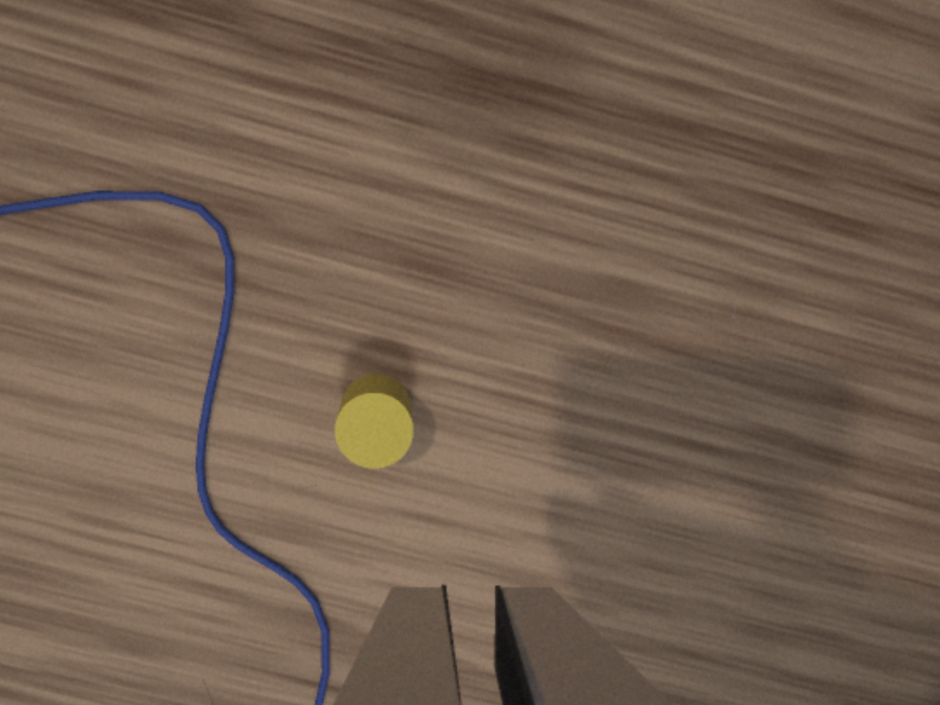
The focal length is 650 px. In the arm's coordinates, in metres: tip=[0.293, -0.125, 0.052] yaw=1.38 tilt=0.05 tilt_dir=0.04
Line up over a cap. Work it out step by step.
Cap: at (374, 421)
Spot straight below the gripper: (425, 381)
Gap right in the image ≈ -0.017 m
Gap up in the image ≈ -0.006 m
Image right, in the arm's axes = (cos(yaw), sin(yaw)) = (cos(1.38), sin(1.38)) = (0.190, 0.982)
Image up, in the arm's axes = (-sin(yaw), cos(yaw)) = (-0.982, 0.190)
Move = gap right × image right + gap up × image up = -0.017 × (0.190, 0.982) + (-0.006) × (-0.982, 0.190) = (0.003, -0.018) m
Target = tip + move = (0.293, -0.125) + (0.003, -0.018) = (0.296, -0.143) m
Distance to move = √(0.003² + (-0.018)²) = 0.018 m
Already lined up (within 0.02 m)? 0.018 < 0.02, so yes
